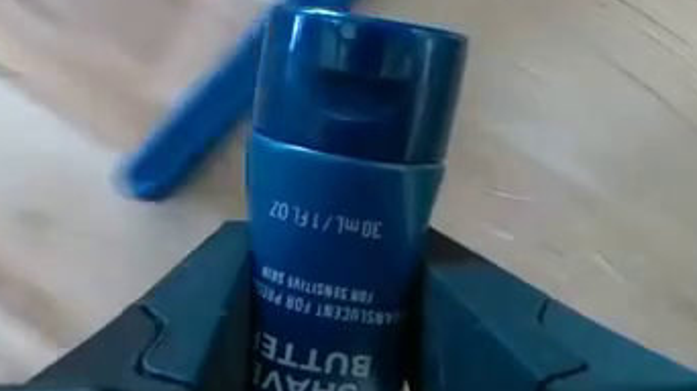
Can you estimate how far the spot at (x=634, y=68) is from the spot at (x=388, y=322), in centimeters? Estimated: 7.8 cm.
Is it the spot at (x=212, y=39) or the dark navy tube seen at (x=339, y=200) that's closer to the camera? The dark navy tube seen at (x=339, y=200), I think.
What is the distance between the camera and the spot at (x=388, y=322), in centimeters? Maybe 8.6 cm.
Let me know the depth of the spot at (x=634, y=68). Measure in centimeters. 13.1 cm.
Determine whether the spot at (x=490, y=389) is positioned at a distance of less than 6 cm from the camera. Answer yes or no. no
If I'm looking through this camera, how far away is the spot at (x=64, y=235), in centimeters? Somewhere near 13.8 cm.
